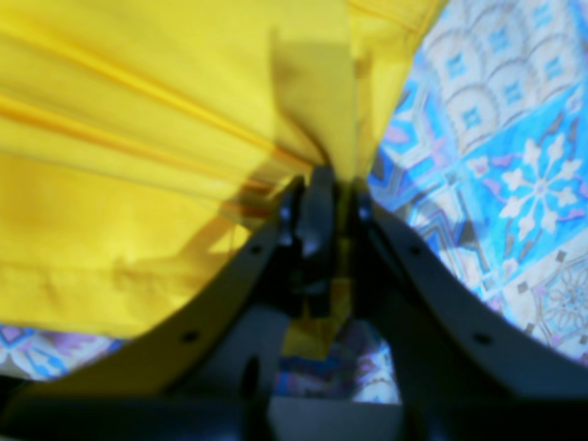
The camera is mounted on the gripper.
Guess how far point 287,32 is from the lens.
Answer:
Looking through the camera, point 287,32 is about 0.131 m away.
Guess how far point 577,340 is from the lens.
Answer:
Looking through the camera, point 577,340 is about 0.218 m away.
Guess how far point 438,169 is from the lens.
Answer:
Looking through the camera, point 438,169 is about 0.171 m away.
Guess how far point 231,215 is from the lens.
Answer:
Looking through the camera, point 231,215 is about 0.144 m away.
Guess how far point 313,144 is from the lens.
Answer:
Looking through the camera, point 313,144 is about 0.140 m away.
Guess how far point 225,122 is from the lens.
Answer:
Looking through the camera, point 225,122 is about 0.135 m away.
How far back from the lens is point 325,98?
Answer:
Looking through the camera, point 325,98 is about 0.134 m away.
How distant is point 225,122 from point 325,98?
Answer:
Measured point to point, point 325,98 and point 225,122 are 0.040 m apart.
